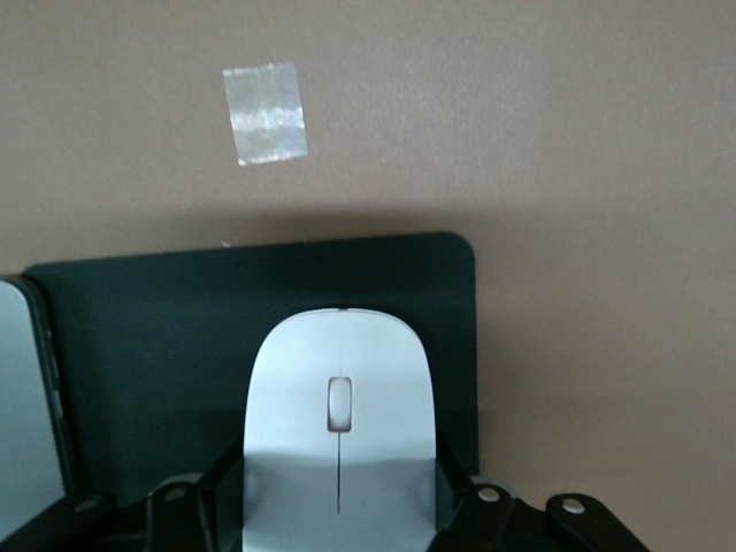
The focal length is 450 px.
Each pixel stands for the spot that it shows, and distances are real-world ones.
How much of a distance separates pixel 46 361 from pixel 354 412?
11.0 cm

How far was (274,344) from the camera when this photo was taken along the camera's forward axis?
0.457ft

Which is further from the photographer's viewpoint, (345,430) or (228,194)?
(228,194)

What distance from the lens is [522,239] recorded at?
0.523 ft

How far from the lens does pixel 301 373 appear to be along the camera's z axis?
138 millimetres

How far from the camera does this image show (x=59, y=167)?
5.88 inches

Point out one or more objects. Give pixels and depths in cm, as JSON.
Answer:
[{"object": "white mouse", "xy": [338, 380], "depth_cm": 13.7}]

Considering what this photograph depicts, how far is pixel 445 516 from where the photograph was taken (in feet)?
0.398

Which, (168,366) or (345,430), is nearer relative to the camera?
(345,430)

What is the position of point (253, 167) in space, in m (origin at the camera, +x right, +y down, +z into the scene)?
(-0.040, -0.039, 0.151)

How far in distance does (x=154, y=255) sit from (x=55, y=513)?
3.22 inches

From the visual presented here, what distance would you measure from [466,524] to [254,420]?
0.068 meters

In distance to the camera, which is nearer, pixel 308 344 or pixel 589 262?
pixel 308 344

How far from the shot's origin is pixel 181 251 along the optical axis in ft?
0.512

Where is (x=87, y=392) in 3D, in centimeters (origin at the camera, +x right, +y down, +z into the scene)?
(-10.5, 4.1, 16.4)

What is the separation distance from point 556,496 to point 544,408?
65 mm

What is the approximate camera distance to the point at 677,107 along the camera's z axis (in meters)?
0.151

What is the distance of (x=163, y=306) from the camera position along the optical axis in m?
0.159
